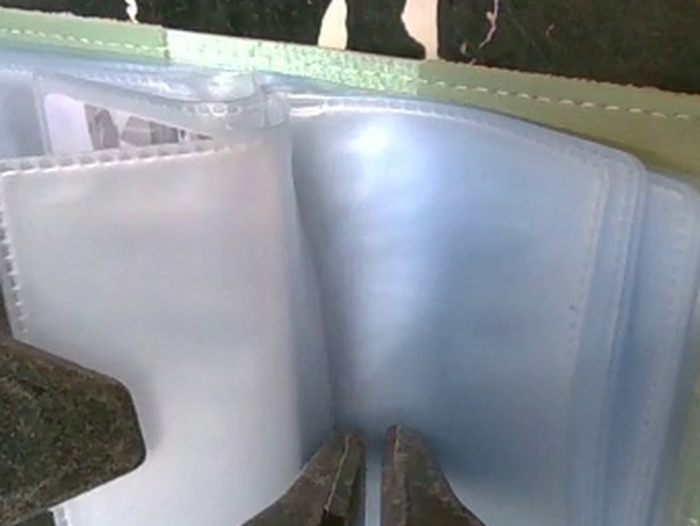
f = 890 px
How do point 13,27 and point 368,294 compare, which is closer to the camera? Point 368,294 is closest.
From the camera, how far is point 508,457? 136mm, roughly.
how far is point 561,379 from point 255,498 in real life I'd say 51mm.
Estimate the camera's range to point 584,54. It's roughly 120mm from the lens.
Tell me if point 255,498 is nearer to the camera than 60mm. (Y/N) N.
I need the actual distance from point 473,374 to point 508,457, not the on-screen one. Just about 15mm.
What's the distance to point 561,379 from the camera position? Estimated at 128mm.
